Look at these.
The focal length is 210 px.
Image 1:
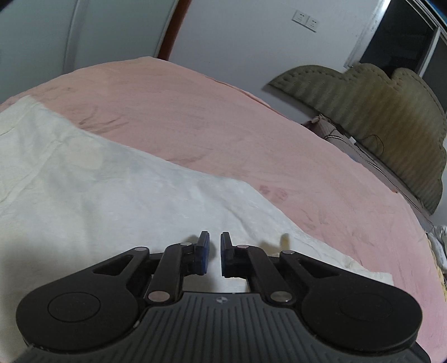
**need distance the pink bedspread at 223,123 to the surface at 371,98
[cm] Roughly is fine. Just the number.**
137

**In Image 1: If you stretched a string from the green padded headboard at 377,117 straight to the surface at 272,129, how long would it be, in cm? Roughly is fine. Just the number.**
128

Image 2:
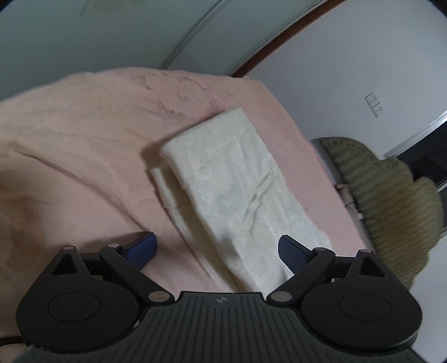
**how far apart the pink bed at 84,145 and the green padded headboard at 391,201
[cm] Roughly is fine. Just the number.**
194

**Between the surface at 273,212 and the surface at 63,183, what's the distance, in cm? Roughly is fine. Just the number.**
24

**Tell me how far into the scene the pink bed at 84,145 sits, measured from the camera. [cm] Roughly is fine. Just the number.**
13

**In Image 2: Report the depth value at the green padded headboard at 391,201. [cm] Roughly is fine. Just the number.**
132

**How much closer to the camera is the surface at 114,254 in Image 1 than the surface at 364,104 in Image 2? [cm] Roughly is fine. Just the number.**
109

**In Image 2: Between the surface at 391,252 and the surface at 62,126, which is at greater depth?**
surface at 391,252

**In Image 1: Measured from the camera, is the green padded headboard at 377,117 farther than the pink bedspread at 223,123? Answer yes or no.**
yes

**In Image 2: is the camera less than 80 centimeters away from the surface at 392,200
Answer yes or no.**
no

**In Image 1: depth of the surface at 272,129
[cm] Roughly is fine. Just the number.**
47

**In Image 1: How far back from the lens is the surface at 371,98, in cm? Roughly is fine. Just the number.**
110

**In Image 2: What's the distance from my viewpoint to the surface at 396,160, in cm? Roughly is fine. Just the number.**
122

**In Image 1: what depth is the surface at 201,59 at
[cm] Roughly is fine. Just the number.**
131

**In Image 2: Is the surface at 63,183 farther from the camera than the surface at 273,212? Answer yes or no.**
no

